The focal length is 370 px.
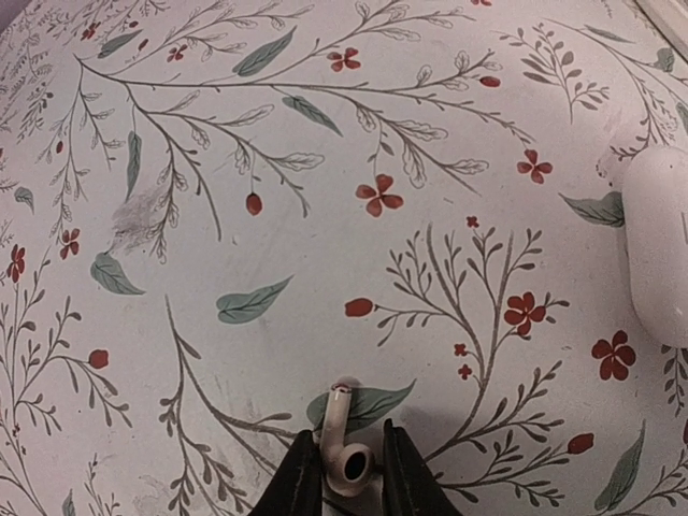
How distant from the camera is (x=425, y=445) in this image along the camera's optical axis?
9.4 centimetres

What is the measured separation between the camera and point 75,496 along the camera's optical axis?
0.100 meters

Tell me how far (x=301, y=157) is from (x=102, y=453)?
0.441 ft

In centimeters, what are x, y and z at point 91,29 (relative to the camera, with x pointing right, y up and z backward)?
(-17.4, 15.5, -17.6)

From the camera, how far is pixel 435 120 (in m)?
0.120

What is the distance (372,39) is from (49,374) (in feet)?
0.645

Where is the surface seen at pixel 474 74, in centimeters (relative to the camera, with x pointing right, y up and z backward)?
(5.0, 7.0, -12.3)

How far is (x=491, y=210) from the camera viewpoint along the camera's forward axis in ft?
0.358

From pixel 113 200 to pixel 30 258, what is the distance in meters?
0.060

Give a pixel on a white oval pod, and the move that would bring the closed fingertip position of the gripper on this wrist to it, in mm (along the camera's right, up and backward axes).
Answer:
(658, 242), offset (90, 56, 14)

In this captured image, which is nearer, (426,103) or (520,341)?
(520,341)

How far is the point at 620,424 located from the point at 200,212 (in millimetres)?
160

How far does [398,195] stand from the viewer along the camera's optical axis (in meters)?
0.115

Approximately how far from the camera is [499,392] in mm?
95

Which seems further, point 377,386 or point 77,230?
point 77,230

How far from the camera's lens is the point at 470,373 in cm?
9.8

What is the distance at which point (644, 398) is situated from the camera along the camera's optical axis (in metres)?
0.086

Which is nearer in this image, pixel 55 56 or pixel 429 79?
pixel 429 79
